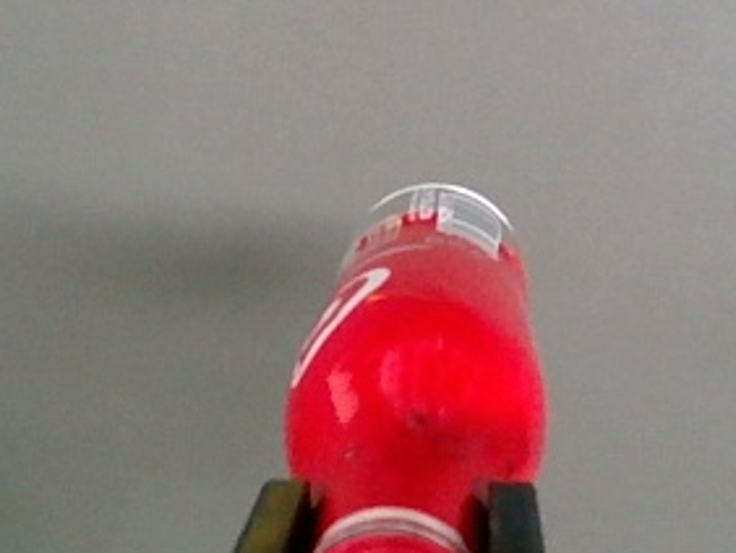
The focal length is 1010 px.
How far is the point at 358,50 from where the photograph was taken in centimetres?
54.2

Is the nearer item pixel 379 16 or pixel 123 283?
pixel 379 16

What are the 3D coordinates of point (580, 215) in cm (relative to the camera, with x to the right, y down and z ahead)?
(12.1, -3.5, 56.3)

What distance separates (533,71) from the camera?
0.54 meters

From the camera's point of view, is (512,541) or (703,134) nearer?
(512,541)

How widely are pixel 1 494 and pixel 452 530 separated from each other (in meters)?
0.56

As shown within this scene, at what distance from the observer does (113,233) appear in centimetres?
58.1

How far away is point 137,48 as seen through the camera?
1.800ft

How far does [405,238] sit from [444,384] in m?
0.06

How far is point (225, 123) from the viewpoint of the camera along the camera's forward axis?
1.832 ft

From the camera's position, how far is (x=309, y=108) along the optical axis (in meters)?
0.55

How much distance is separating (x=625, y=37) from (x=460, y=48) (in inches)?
3.54

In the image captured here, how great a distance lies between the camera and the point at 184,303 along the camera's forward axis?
0.59m

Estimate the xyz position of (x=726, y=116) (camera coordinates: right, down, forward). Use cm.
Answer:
(20.0, -8.9, 54.1)

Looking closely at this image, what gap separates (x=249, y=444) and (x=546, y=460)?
0.585 ft

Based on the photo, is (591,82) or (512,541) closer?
(512,541)

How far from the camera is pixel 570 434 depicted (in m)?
0.60
